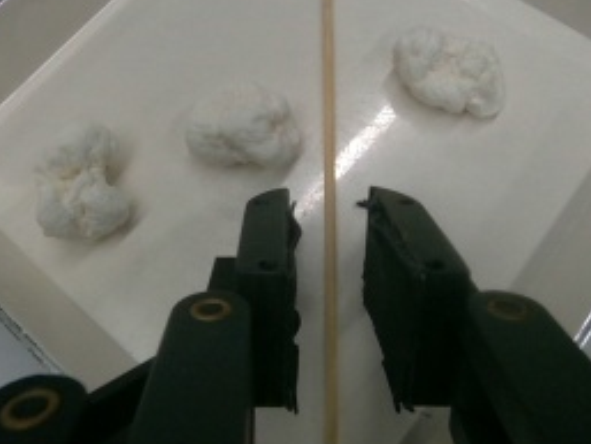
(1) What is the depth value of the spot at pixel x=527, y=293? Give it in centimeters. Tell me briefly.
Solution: 11.4cm, roughly.
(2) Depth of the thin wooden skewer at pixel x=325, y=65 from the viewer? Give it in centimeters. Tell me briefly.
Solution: 13.1cm or so.
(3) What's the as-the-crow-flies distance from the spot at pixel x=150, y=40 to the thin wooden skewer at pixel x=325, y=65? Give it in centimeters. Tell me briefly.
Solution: approx 4.9cm
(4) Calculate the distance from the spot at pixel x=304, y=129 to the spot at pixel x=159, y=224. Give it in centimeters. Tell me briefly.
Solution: Roughly 4.3cm.
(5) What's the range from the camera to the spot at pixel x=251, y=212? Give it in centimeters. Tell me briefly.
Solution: Close to 8.9cm.
